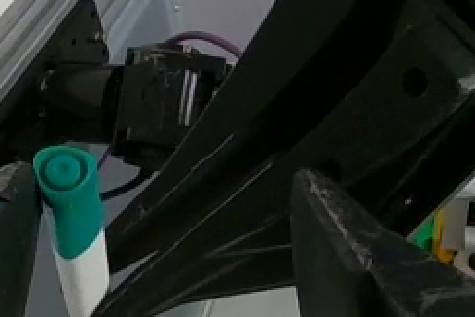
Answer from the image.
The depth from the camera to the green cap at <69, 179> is 5.8 inches.
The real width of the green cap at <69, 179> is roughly 0.4 inches.
